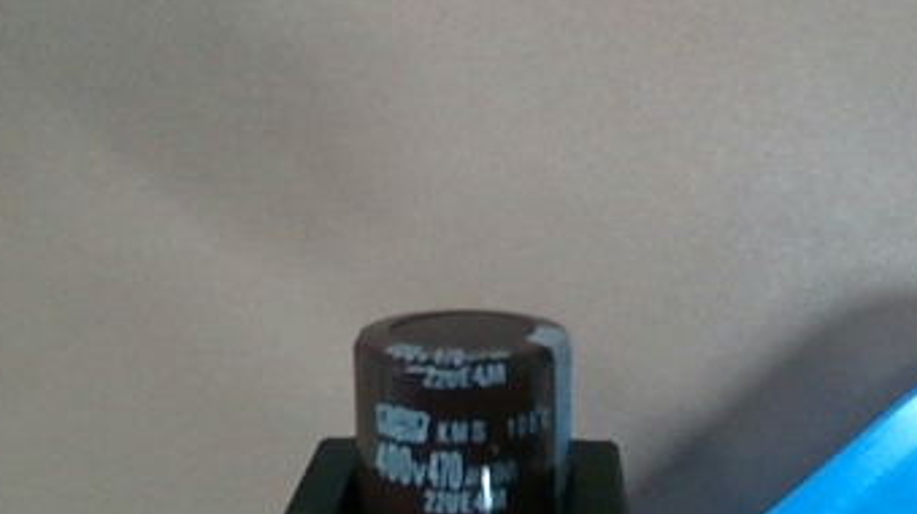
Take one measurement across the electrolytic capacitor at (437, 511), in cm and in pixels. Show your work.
Actual span ≈ 2.6 cm
Edge pixels: (365, 512), (565, 510)
Span in pixels = √((565 − 365)² + (512 − 510)²) = 200 px
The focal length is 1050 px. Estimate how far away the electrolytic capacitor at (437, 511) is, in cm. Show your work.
Distance from the camera = focal length × actual span / span in pixels = 1050 × 2.6 / 200 = 13.7 cm
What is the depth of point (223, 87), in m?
0.254
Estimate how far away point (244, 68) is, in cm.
25.3
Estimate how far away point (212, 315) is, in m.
0.263
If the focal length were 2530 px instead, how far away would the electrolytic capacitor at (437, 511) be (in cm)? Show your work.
Distance from the camera = focal length × actual span / span in pixels = 2530 × 2.6 / 200 = 32.9 cm
